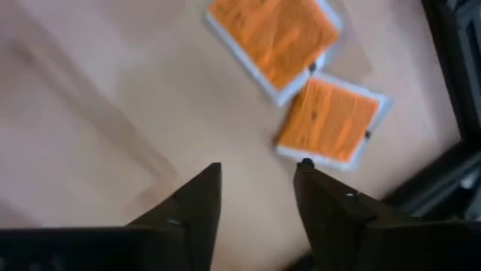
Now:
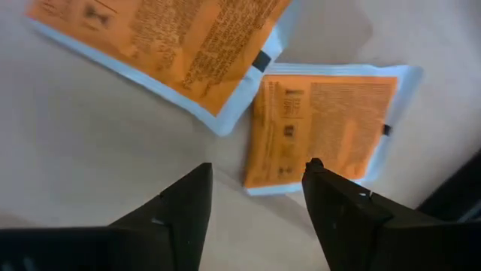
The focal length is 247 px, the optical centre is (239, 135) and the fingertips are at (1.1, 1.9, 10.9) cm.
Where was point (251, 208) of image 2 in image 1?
[274, 167]
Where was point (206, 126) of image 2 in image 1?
[271, 97]
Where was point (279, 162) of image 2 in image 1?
[303, 134]
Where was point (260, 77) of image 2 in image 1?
[308, 77]
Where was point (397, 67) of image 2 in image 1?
[380, 95]
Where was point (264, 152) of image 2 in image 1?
[296, 123]
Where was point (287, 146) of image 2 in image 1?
[310, 125]
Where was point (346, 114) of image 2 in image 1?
[347, 115]
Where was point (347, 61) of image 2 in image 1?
[355, 83]
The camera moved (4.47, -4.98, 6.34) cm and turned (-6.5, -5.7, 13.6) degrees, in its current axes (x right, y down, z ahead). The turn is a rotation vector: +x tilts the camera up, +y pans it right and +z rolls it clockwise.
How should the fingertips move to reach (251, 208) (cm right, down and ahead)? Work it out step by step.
Same point in image 1: (274, 167)
Lens distortion: small
Without the rotation = (274, 167) rotated by (6.5, 5.7, -13.6) degrees = (302, 127)
Parallax in y = 127 - 208 = -81 px
Pixels from centre = 127 - 135 = -8 px
Depth = (focal length * move down - pixels from centre * move ahead) / parallax = (247 * (-4.98) - (-8) * 6.34) / (-81) = (-1230.06 - (-50.72)) / (-81) = -1179.34 / (-81) = 14.6 cm
Right of the camera = (x - centre x) * depth / focal length = (251 - 239) * 14.6 / 247 = 0.7 cm
Down from the camera = (y - centre y) * depth / focal length = (208 - 135) * 14.6 / 247 = 4.3 cm
Offset = (right, down, depth) - fingertips = (0.7, 4.3, 14.6) - (1.1, 1.9, 10.9) = (-0.4, 2.4, 3.7) cm
Would closing now pinch that exact spot? no
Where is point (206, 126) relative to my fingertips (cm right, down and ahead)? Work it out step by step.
Same point in image 1: (271, 97)
Lens distortion: small
Without the rotation = (271, 97) rotated by (6.5, 5.7, -13.6) degrees = (284, 57)
Parallax in x = 284 - 206 = 78 px
Pixels from centre = 284 - 239 = 45 px
Depth = (focal length * move right - pixels from centre * move ahead) / parallax = (247 * 4.47 - 45 * 6.34) / 78 = (1104.09 - 285.3) / 78 = 818.79 / 78 = 10.5 cm
Right of the camera = (x - centre x) * depth / focal length = (206 - 239) * 10.5 / 247 = -1.4 cm
Down from the camera = (y - centre y) * depth / focal length = (126 - 135) * 10.5 / 247 = -0.4 cm
Offset = (right, down, depth) - fingertips = (-1.4, -0.4, 10.5) - (1.1, 1.9, 10.9) = (-2.5, -2.3, -0.4) cm
Would closing now pinch that exact spot? no
